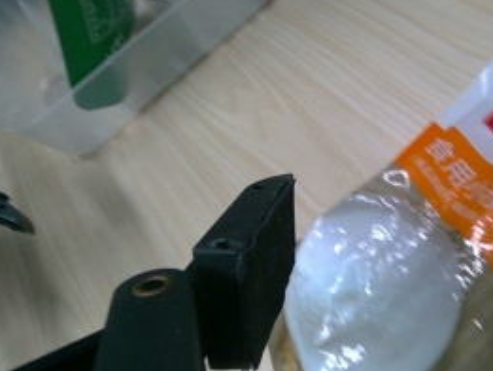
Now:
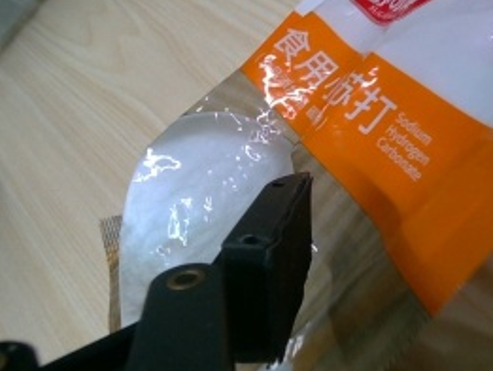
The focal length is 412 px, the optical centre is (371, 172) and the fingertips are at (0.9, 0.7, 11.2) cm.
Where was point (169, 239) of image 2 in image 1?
[345, 292]
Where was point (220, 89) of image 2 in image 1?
[381, 176]
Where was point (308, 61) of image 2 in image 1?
[452, 165]
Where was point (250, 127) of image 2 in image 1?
[408, 210]
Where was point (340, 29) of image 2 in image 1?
[476, 144]
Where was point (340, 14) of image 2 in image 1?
[475, 131]
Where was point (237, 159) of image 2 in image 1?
[400, 234]
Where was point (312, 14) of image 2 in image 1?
[454, 128]
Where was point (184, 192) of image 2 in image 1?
[353, 256]
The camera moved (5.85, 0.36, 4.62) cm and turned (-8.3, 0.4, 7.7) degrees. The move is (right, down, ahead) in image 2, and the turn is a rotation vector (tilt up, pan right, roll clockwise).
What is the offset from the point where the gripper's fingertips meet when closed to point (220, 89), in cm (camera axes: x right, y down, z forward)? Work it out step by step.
Match in image 1: (381, 176)
Lens distortion: small
Corrected for the turn = (381, 176) rotated by (8.3, -0.4, -7.7) degrees = (375, 115)
Disparity in x = 375 - 220 = 155 px
Pixels from centre = 375 - 371 = 4 px
Depth = (focal length · move right - pixels from centre · move ahead) / disparity = (412 · 5.85 - 4 · 4.62) / 155 = (2410.2 - 18.48) / 155 = 2391.72 / 155 = 15.4 cm
Right of the camera = (x - centre x) · depth / focal length = (220 - 371) · 15.4 / 412 = -5.6 cm
Down from the camera = (y - centre y) · depth / focal length = (89 - 172) · 15.4 / 412 = -3.1 cm
From the fingertips = (right, down, depth) - fingertips = (-5.6, -3.1, 15.4) - (0.9, 0.7, 11.2) = (-6.5, -3.8, 4.2) cm
Between the fingers? no
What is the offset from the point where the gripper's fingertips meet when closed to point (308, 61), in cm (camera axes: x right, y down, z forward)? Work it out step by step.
Match in image 1: (452, 165)
Lens distortion: small
Corrected for the turn = (452, 165) rotated by (8.3, -0.4, -7.7) degrees = (444, 94)
Disparity in x = 444 - 308 = 136 px
Pixels from centre = 444 - 371 = 73 px
Depth = (focal length · move right - pixels from centre · move ahead) / disparity = (412 · 5.85 - 73 · 4.62) / 136 = (2410.2 - 337.26) / 136 = 2072.94 / 136 = 15.2 cm
Right of the camera = (x - centre x) · depth / focal length = (308 - 371) · 15.2 / 412 = -2.3 cm
Down from the camera = (y - centre y) · depth / focal length = (61 - 172) · 15.2 / 412 = -4.1 cm
From the fingertips = (right, down, depth) - fingertips = (-2.3, -4.1, 15.2) - (0.9, 0.7, 11.2) = (-3.2, -4.8, 4.0) cm
Between the fingers? no
